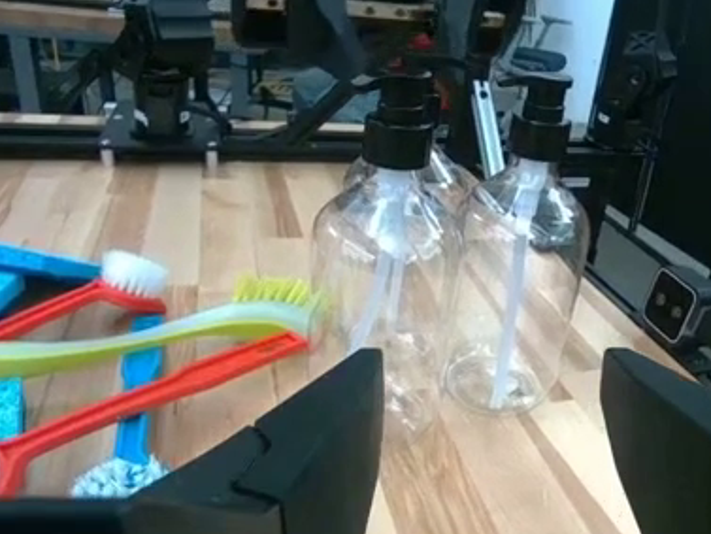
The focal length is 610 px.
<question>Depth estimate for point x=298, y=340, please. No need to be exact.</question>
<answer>Somewhere near 38 cm.</answer>
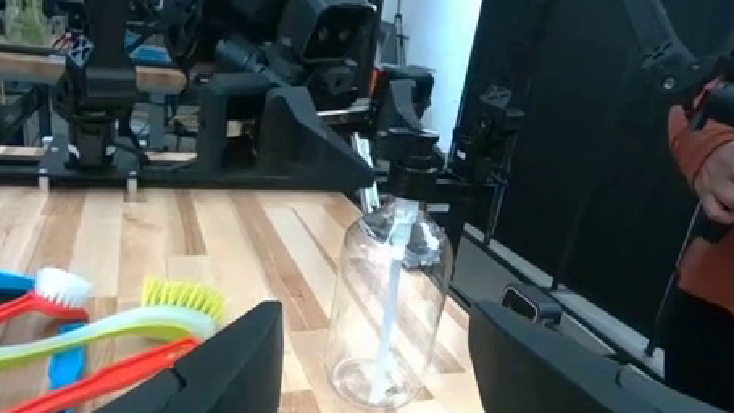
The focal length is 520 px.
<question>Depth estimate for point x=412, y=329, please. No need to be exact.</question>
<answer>Somewhere near 33 cm.</answer>
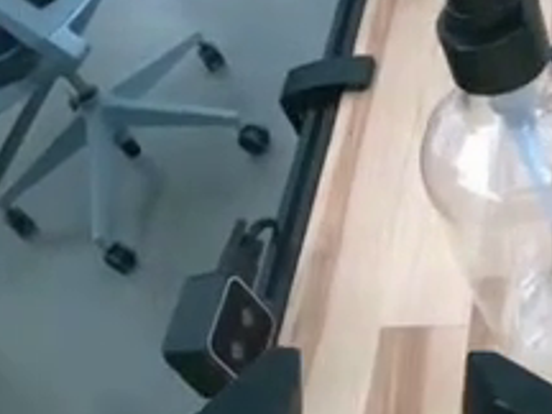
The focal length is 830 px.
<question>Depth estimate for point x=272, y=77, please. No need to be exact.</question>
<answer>Somewhere near 179 cm.</answer>
